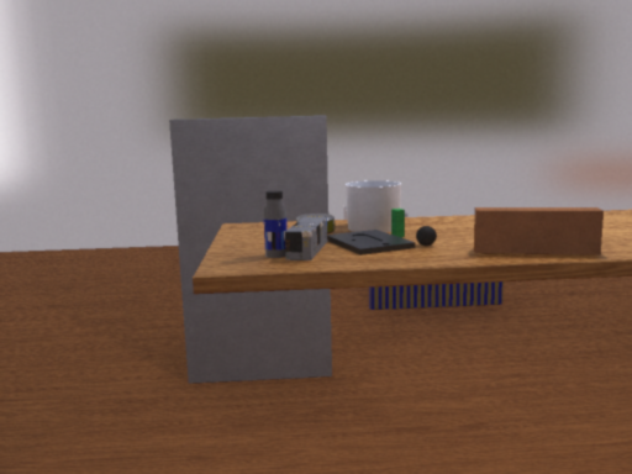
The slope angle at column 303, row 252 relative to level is 90°.
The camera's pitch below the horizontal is 11°.
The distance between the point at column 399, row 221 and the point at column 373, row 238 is 8 centimeters.
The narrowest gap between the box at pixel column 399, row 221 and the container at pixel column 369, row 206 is 4 centimeters.
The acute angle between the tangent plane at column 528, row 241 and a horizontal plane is 90°.
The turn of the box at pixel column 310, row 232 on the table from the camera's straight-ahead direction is 12°.
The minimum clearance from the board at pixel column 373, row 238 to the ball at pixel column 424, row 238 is 1 centimeter.
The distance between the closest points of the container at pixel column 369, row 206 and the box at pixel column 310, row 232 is 11 centimeters.
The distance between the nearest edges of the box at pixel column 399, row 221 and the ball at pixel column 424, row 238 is 7 centimeters.
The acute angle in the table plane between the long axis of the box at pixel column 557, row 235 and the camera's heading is 80°.
